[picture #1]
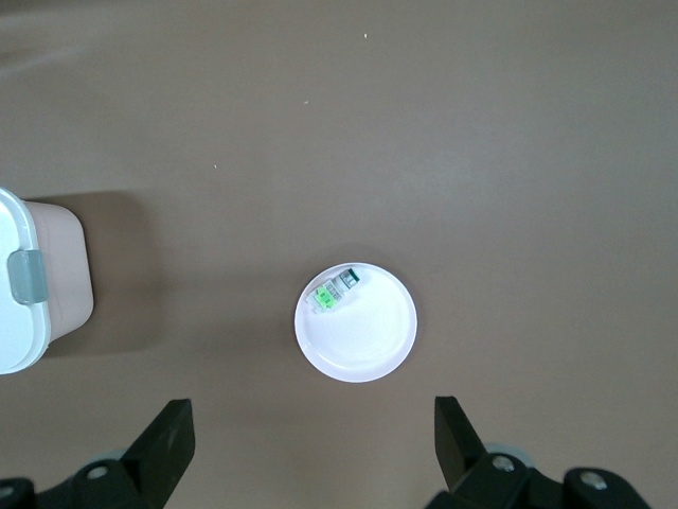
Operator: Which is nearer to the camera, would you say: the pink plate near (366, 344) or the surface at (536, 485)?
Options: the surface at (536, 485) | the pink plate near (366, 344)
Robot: the surface at (536, 485)
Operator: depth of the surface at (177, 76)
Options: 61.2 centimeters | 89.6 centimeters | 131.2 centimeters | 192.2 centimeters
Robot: 61.2 centimeters
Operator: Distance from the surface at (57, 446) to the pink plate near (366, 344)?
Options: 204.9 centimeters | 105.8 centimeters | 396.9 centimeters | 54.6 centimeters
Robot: 54.6 centimeters
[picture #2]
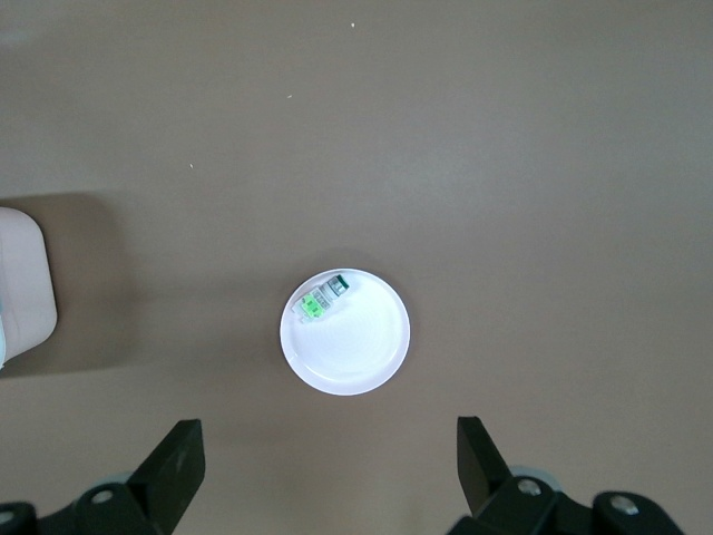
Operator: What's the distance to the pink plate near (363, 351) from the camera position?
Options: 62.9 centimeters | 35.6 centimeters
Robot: 62.9 centimeters
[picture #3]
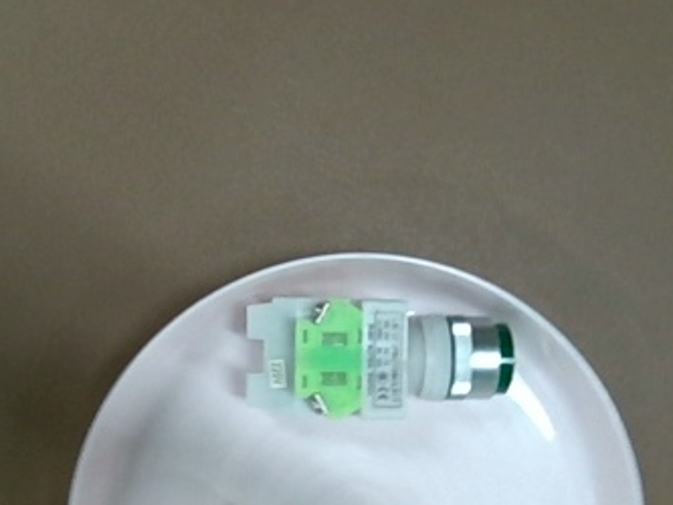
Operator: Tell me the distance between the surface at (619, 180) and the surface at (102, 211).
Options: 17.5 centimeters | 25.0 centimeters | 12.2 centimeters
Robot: 17.5 centimeters
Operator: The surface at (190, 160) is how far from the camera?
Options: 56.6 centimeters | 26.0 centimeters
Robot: 26.0 centimeters
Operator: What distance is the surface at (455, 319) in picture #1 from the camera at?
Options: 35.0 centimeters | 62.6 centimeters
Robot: 62.6 centimeters
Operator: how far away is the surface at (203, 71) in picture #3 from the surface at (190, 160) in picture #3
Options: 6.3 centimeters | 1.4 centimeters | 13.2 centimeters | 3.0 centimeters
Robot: 3.0 centimeters
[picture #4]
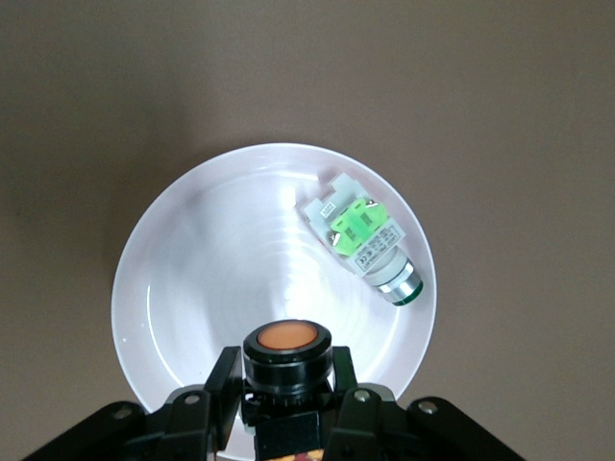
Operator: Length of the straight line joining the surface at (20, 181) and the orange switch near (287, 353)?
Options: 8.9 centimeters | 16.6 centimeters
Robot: 16.6 centimeters
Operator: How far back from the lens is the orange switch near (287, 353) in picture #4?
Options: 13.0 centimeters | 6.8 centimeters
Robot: 13.0 centimeters
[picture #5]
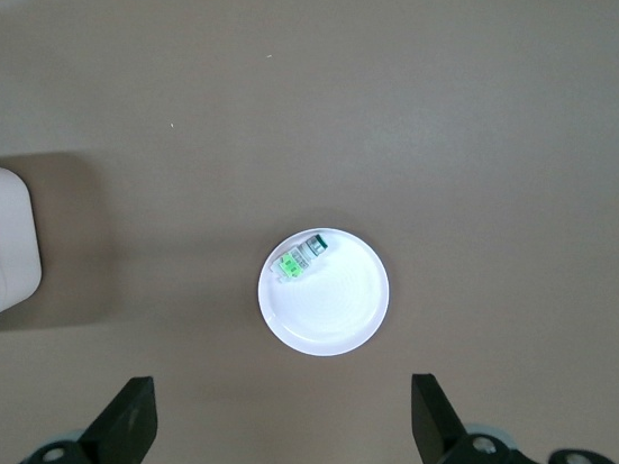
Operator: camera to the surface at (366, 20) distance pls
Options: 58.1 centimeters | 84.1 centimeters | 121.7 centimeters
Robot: 58.1 centimeters
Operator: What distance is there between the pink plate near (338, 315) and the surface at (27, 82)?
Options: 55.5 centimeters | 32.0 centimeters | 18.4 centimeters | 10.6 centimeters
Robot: 55.5 centimeters
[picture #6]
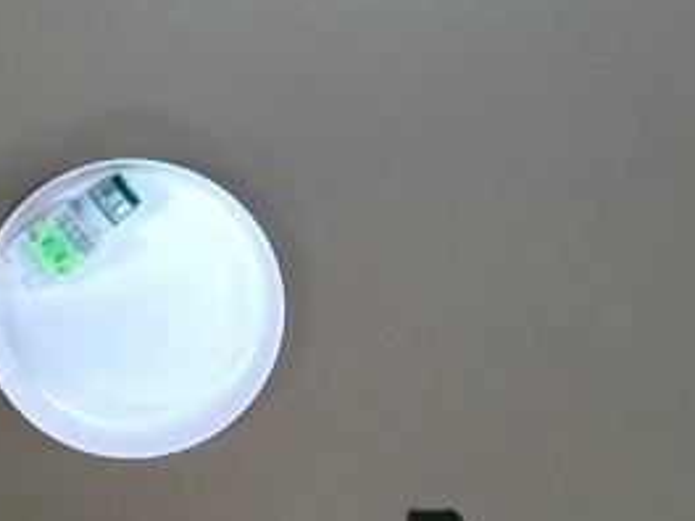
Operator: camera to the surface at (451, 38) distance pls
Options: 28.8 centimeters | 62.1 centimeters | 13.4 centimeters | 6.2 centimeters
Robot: 62.1 centimeters
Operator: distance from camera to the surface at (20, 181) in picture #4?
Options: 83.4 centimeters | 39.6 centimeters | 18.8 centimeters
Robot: 18.8 centimeters
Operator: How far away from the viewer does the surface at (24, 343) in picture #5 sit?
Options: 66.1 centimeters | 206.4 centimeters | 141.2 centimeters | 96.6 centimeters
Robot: 66.1 centimeters
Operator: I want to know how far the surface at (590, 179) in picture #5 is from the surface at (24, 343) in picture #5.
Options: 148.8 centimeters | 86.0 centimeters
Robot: 86.0 centimeters
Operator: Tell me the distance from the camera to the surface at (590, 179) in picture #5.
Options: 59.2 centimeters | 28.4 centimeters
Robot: 59.2 centimeters
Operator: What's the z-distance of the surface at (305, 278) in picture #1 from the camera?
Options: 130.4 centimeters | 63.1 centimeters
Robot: 63.1 centimeters
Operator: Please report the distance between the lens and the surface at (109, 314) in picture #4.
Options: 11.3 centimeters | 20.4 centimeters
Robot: 20.4 centimeters
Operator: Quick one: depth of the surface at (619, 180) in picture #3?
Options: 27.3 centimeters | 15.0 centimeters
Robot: 27.3 centimeters
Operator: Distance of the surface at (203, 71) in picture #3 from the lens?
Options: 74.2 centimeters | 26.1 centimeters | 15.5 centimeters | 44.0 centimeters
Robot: 26.1 centimeters
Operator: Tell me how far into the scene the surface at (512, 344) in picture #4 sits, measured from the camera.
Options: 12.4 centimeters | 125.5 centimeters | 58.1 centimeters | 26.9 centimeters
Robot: 26.9 centimeters
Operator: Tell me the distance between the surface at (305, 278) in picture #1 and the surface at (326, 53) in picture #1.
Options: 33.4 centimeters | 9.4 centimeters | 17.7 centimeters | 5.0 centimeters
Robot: 33.4 centimeters
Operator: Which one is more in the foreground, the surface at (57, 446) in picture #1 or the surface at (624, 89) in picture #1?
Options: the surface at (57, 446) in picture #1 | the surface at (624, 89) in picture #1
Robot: the surface at (624, 89) in picture #1
